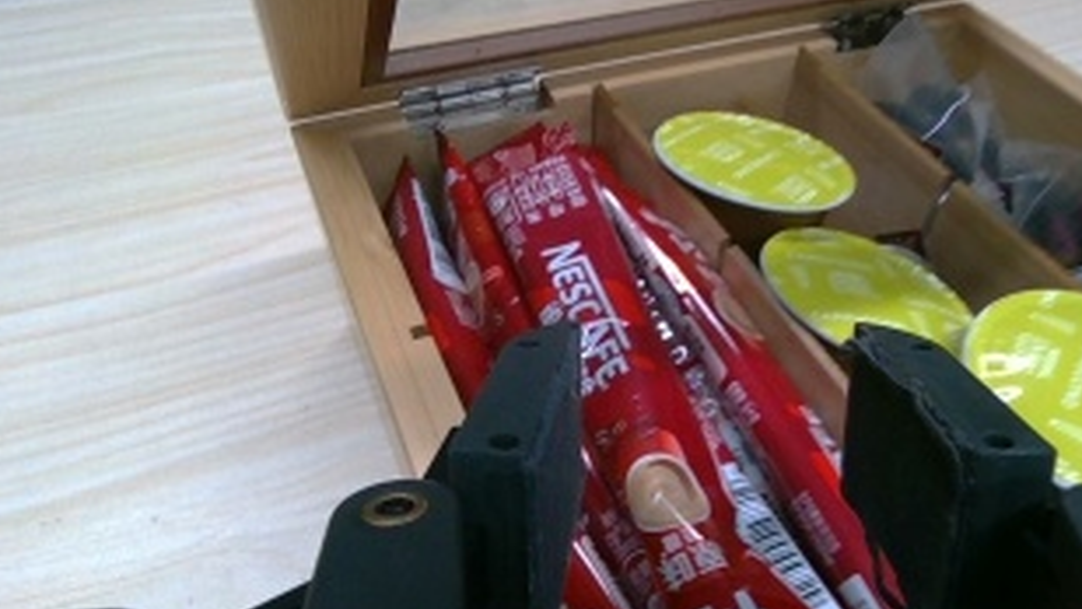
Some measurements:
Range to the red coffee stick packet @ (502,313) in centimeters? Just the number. 16.2
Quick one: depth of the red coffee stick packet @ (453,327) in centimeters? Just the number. 15.9
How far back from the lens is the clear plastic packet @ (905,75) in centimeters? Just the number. 22.7
